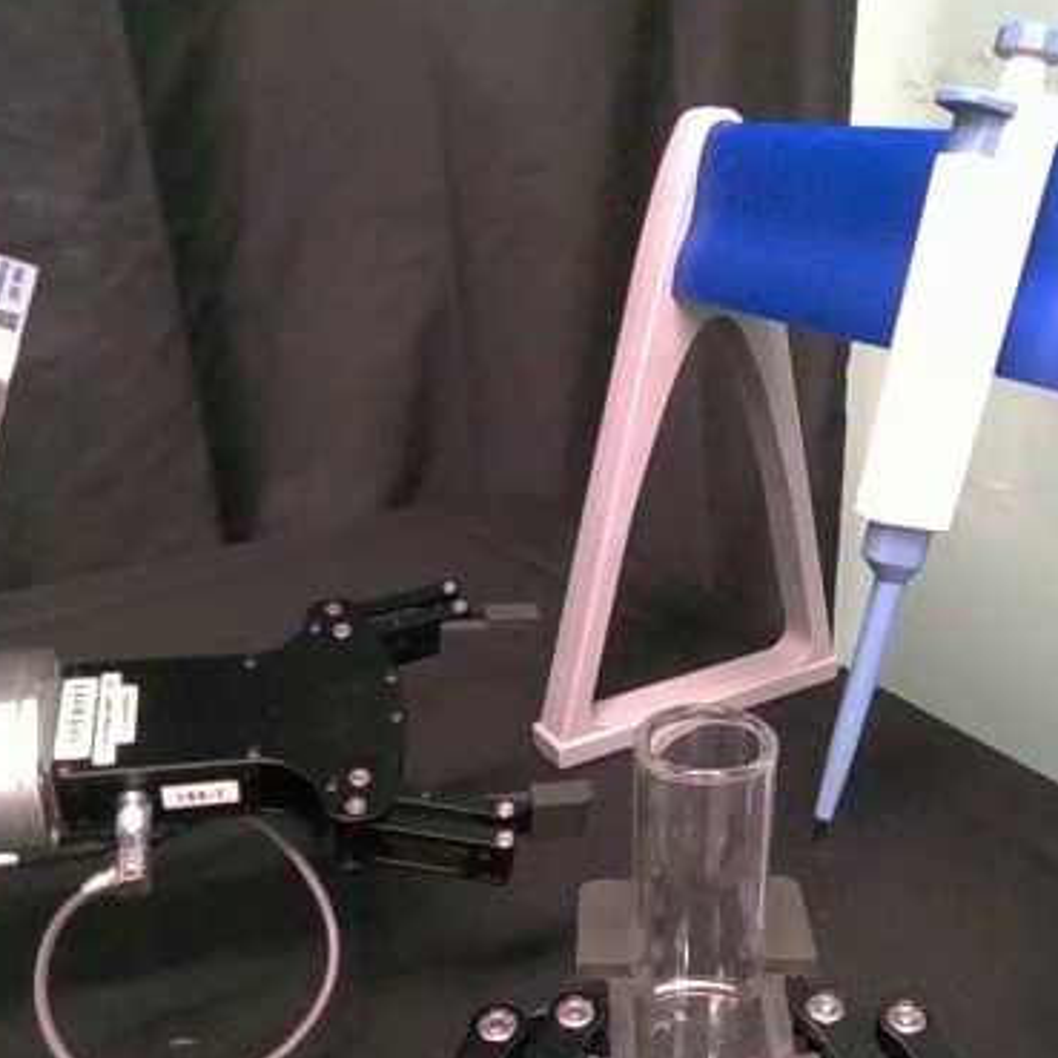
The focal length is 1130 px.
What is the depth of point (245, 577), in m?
0.705
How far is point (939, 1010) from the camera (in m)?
0.384
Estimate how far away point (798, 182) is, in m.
0.399
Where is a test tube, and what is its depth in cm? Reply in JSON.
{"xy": [703, 792], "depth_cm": 13.9}
